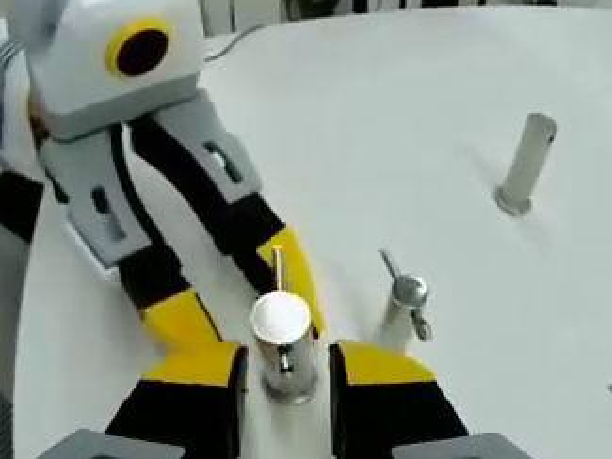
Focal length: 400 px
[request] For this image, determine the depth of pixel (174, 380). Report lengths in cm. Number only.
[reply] 9.1
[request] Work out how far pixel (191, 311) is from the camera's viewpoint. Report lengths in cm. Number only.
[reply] 14.2
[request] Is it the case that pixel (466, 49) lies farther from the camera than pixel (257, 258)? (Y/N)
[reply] Y
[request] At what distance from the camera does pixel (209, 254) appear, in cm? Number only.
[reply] 22.2
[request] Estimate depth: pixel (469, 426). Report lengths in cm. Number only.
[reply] 15.4
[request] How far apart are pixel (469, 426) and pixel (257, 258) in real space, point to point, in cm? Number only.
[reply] 12.3
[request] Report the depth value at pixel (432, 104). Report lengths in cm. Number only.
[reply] 32.0
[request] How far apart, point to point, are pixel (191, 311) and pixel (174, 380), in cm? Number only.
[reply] 5.3
